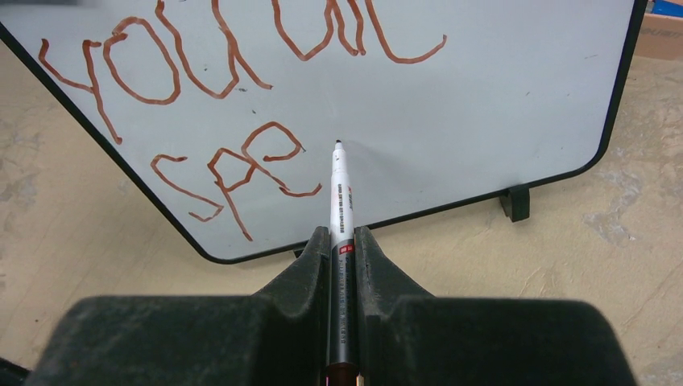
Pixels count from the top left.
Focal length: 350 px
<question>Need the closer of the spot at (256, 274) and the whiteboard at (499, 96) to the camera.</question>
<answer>the whiteboard at (499, 96)</answer>
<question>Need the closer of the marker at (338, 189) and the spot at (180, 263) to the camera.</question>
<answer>the marker at (338, 189)</answer>
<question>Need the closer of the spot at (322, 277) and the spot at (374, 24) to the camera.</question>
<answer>the spot at (322, 277)</answer>
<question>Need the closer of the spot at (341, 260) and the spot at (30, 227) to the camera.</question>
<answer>the spot at (341, 260)</answer>
